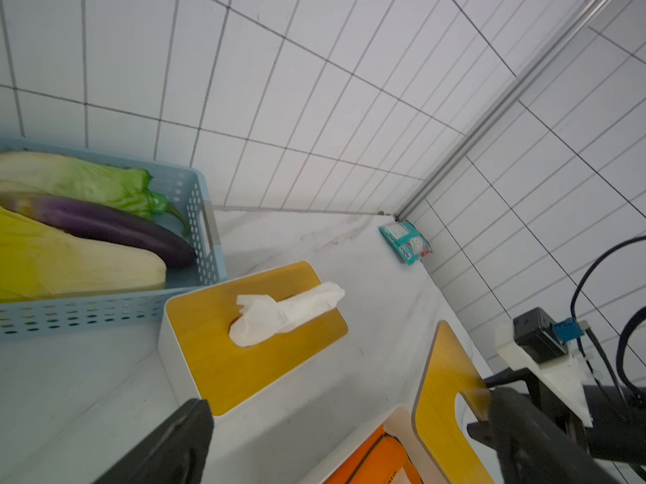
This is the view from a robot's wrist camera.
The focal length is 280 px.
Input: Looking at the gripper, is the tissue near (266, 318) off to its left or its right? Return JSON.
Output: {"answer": "left"}
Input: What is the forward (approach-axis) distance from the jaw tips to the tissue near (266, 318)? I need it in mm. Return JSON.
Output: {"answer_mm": 171}
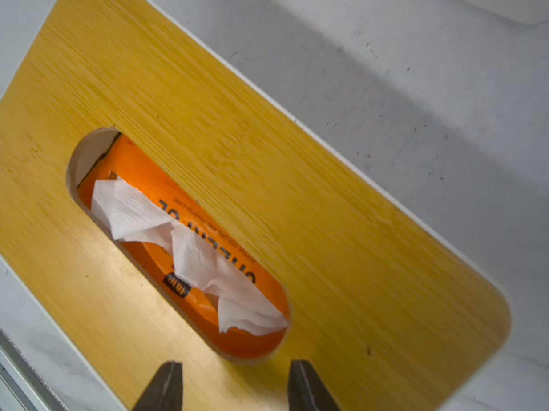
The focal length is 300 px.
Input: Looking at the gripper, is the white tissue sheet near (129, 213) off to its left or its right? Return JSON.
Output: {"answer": "left"}
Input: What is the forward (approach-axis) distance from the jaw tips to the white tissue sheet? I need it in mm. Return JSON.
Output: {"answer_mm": 49}
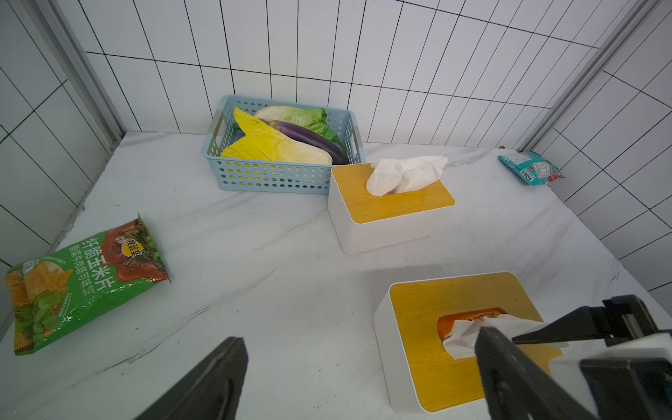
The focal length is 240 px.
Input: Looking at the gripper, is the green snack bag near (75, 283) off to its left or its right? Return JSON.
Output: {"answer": "left"}
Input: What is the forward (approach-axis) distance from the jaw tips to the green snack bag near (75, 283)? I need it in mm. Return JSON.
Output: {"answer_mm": 157}
